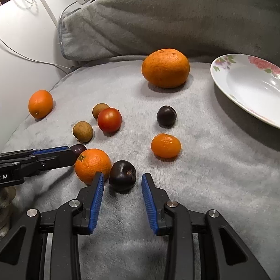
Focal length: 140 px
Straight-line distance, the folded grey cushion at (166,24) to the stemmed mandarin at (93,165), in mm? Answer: around 273 mm
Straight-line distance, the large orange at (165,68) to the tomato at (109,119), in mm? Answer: around 102 mm
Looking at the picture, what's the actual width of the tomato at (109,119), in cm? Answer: around 3.1 cm
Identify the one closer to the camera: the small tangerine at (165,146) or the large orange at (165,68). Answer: the small tangerine
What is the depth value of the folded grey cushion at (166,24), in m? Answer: around 0.192 m
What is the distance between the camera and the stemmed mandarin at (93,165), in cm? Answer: around 12.7 cm
